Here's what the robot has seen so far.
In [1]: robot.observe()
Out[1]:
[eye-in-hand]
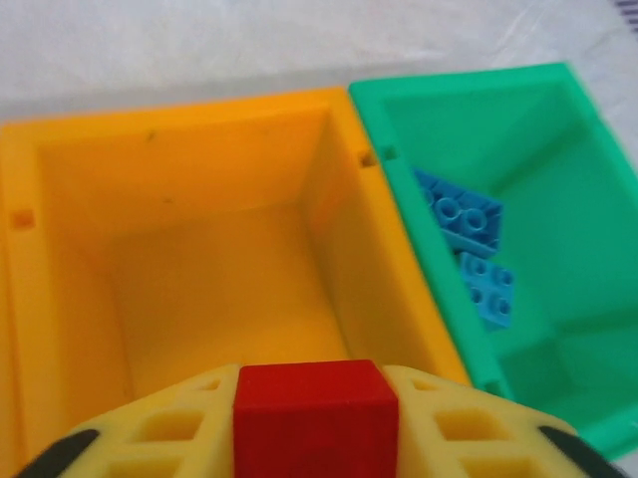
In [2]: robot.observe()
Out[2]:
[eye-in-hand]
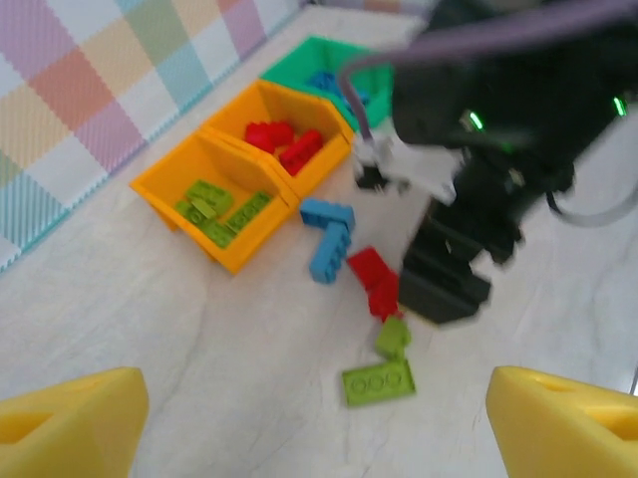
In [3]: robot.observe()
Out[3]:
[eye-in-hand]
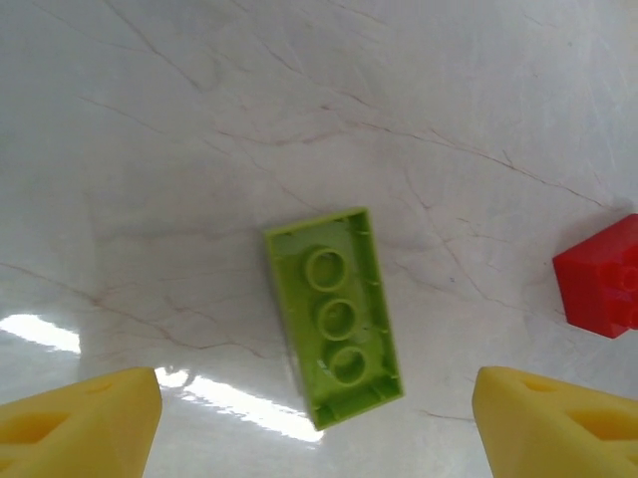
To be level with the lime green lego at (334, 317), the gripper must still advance 3.2 cm.
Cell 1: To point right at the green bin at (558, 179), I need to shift 12.6 cm to the right and 1.3 cm up.
